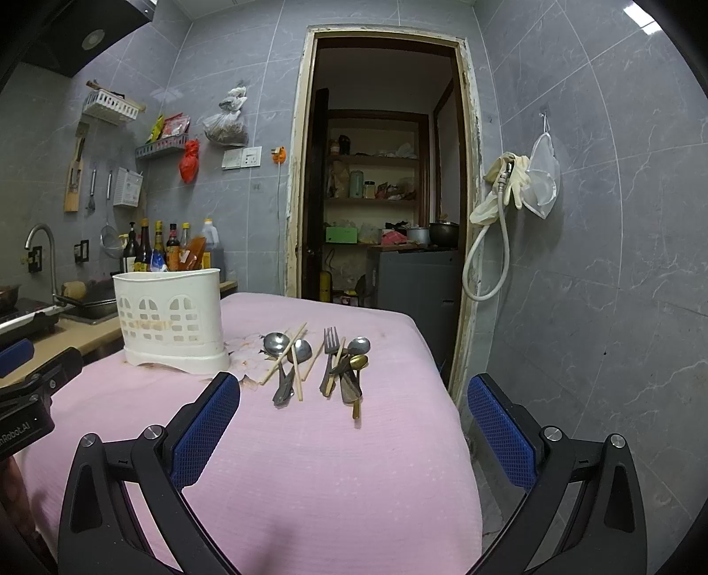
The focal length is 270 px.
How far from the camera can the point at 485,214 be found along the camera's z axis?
84.7 cm

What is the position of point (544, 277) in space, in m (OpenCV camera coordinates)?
(0.590, -0.056, 0.681)

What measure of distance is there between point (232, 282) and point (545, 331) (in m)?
1.119

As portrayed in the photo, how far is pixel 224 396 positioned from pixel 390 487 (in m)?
0.140

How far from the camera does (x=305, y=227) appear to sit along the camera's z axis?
3.594ft

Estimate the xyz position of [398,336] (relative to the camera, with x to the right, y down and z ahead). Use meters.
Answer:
(0.083, 0.072, 0.464)

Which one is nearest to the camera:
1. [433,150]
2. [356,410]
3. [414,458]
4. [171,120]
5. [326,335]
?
[414,458]

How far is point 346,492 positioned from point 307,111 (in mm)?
1183

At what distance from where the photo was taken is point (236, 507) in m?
0.127

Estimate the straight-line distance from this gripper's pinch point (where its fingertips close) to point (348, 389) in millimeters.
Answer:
170

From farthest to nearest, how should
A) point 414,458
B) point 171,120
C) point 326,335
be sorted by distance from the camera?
point 171,120 → point 326,335 → point 414,458

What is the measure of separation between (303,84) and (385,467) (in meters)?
1.248

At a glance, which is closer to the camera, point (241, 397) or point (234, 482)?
point (234, 482)

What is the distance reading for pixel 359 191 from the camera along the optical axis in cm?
216.6

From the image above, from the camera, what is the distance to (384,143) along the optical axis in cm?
211.7

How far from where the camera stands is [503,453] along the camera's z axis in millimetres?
71

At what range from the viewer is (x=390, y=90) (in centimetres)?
187.3

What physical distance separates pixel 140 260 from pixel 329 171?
67.23 inches

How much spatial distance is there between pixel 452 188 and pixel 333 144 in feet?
3.616

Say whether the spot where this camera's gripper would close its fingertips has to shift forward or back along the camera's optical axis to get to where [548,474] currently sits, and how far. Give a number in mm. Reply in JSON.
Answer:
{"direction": "back", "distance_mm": 84}

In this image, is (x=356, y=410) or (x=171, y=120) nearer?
(x=356, y=410)

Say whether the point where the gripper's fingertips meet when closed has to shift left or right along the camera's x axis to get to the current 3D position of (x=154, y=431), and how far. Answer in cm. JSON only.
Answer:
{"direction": "left", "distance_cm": 6.3}

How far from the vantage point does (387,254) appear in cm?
134.3

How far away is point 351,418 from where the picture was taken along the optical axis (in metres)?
0.243

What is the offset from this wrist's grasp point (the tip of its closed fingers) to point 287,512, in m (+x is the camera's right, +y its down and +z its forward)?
(-0.042, 0.104, 0.002)

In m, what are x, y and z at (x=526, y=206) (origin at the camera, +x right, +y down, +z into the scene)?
(0.514, -0.260, 0.648)

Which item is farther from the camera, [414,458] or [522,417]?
[414,458]
